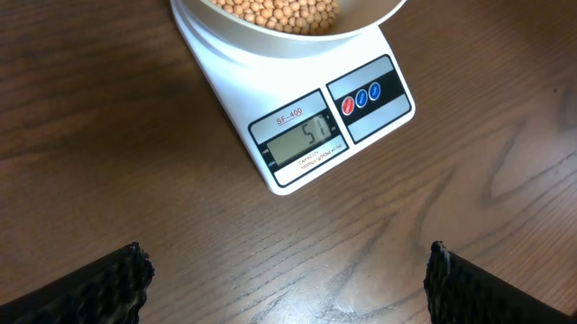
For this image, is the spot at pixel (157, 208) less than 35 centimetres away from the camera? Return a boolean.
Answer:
true
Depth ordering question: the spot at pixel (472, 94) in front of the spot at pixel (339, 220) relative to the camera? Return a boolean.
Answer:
false
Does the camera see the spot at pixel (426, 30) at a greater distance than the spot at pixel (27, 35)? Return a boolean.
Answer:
true
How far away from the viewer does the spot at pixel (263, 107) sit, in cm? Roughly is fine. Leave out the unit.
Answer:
22
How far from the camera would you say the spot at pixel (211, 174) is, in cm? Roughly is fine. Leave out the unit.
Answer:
23
